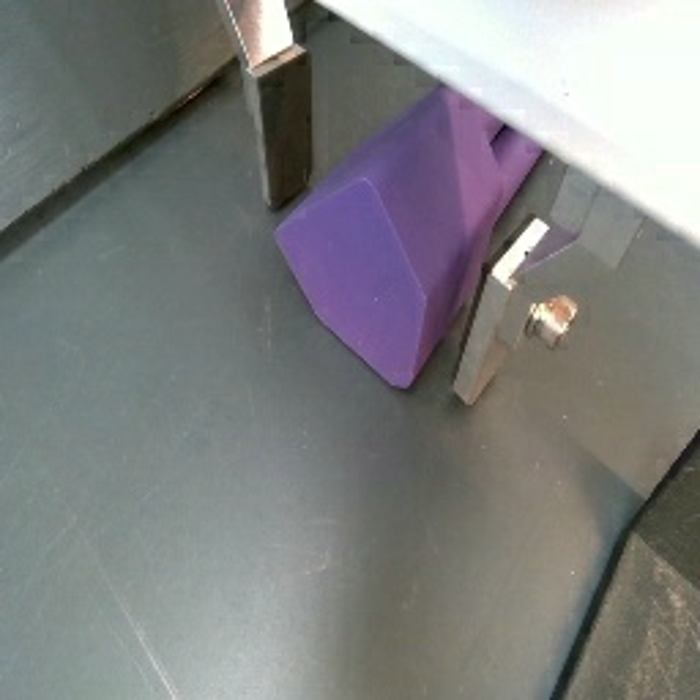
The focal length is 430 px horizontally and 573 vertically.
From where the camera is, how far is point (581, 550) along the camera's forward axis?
11.7cm

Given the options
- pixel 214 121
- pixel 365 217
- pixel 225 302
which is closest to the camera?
pixel 365 217

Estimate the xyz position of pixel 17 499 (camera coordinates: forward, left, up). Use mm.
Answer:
(127, 97, -33)

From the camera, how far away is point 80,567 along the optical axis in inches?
4.66

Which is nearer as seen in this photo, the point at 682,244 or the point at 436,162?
the point at 436,162

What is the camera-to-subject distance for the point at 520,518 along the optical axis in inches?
4.74

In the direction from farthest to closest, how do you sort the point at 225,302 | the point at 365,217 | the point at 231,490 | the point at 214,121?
1. the point at 214,121
2. the point at 225,302
3. the point at 231,490
4. the point at 365,217

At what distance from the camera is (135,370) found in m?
0.143

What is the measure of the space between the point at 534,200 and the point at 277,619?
14.7 centimetres

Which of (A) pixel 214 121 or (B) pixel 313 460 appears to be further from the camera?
(A) pixel 214 121

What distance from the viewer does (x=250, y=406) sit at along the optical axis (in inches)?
5.38

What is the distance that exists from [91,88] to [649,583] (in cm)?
22.5

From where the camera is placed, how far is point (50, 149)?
0.539 feet

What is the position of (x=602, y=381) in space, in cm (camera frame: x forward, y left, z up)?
(13.7, -8.4, -0.7)

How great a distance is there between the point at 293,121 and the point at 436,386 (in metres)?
0.093

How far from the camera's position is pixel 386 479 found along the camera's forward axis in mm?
126

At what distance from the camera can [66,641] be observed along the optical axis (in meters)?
0.111

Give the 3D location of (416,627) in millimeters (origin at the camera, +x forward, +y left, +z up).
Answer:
(110, -20, -53)

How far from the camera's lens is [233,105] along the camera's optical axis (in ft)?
0.648

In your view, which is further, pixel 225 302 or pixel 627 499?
pixel 225 302

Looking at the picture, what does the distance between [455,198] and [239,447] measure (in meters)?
0.082

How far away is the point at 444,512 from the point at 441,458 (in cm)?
1.2

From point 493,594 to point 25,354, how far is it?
0.161 m
